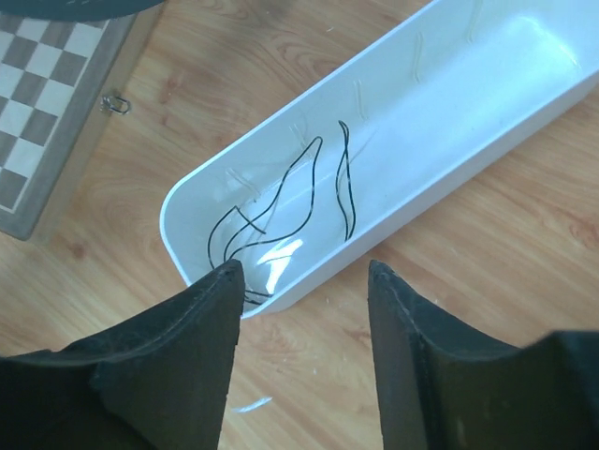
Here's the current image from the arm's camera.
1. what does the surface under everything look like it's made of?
it looks like wood, or something with a wood-look finish.
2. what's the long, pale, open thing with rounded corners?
a white plastic tray
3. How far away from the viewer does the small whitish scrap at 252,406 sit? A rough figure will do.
The depth at the small whitish scrap at 252,406 is 31 centimeters.
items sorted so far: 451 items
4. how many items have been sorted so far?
451 items
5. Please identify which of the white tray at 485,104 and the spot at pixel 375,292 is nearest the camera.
Of the white tray at 485,104 and the spot at pixel 375,292, the one in front from the camera's view is the spot at pixel 375,292.
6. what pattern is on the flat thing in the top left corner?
it has a checkered pattern of light and dark grey squares.
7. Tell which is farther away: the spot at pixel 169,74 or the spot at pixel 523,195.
In terms of distance to the camera, between the spot at pixel 169,74 and the spot at pixel 523,195 the larger belongs to the spot at pixel 169,74.
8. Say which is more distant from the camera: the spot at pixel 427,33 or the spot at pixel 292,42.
Given the spot at pixel 427,33 and the spot at pixel 292,42, the farther one from the lens is the spot at pixel 292,42.
